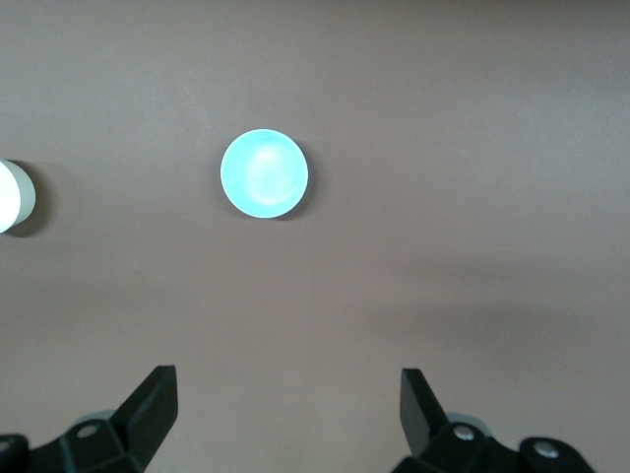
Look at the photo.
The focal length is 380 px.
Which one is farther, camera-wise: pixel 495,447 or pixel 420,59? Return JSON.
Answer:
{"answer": "pixel 420,59"}
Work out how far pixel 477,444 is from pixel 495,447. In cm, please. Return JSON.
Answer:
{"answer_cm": 0.9}
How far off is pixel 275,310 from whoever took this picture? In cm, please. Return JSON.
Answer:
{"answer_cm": 59.8}
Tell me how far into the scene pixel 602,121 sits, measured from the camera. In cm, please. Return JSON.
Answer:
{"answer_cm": 53.3}
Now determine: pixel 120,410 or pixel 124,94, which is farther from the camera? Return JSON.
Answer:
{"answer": "pixel 124,94"}
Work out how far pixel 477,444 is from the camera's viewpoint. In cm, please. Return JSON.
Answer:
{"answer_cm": 9.9}
